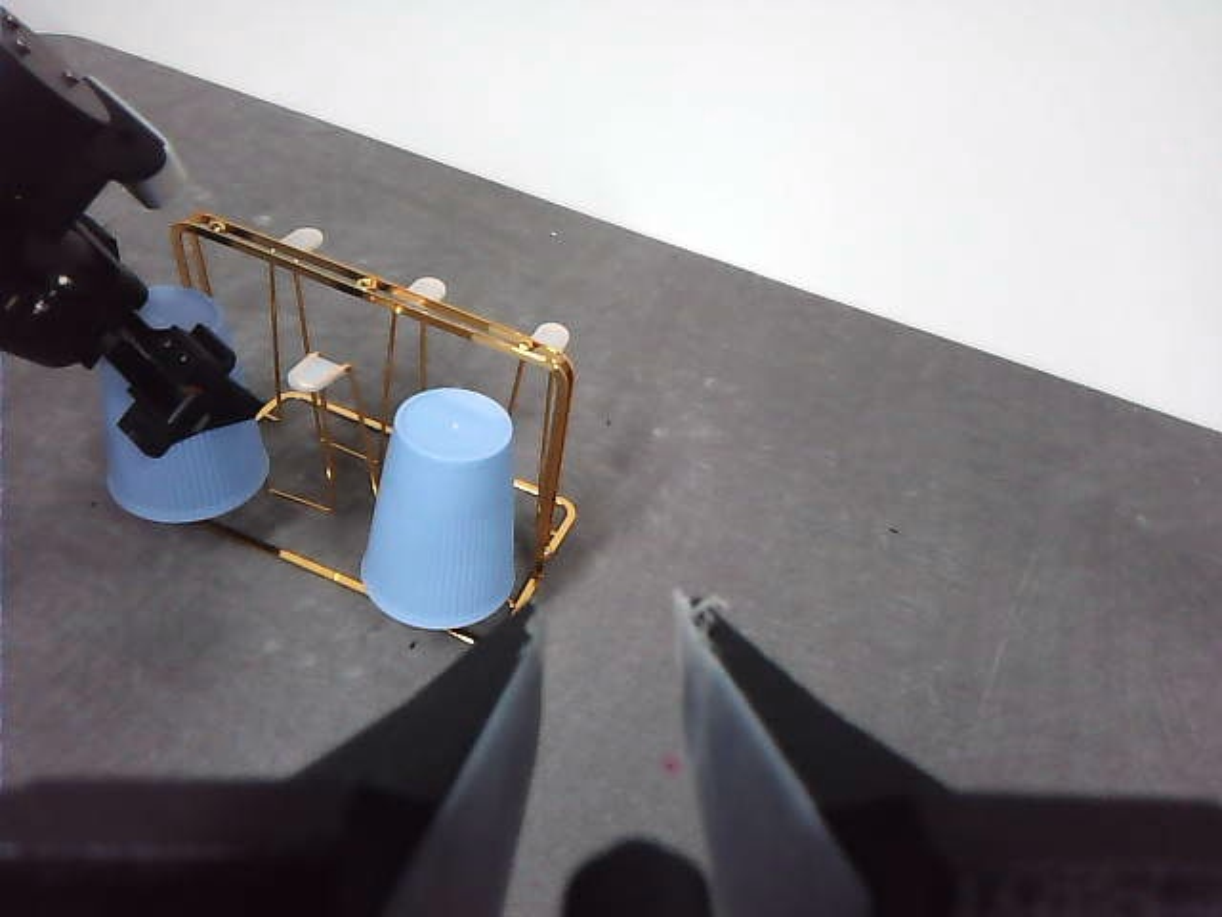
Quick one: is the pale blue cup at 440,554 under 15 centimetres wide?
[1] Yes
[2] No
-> [1]
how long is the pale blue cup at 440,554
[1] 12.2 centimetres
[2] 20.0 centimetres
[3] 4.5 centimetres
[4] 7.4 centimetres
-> [1]
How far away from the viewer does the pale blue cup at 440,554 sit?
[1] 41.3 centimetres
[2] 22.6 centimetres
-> [1]
